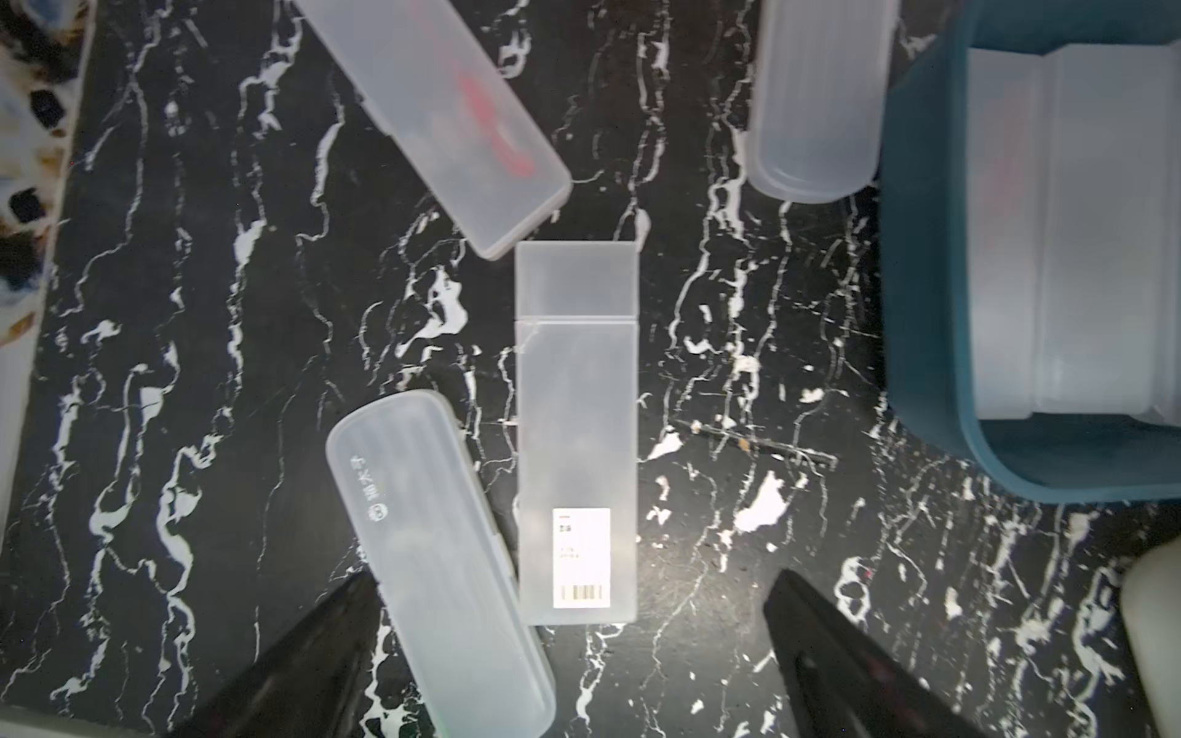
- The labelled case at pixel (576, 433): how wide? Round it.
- My estimate is 7 cm.
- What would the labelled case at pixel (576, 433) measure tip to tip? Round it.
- 21 cm or so.
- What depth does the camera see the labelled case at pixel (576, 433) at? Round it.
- About 24 cm.
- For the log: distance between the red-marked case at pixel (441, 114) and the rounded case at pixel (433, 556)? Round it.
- They're about 24 cm apart.
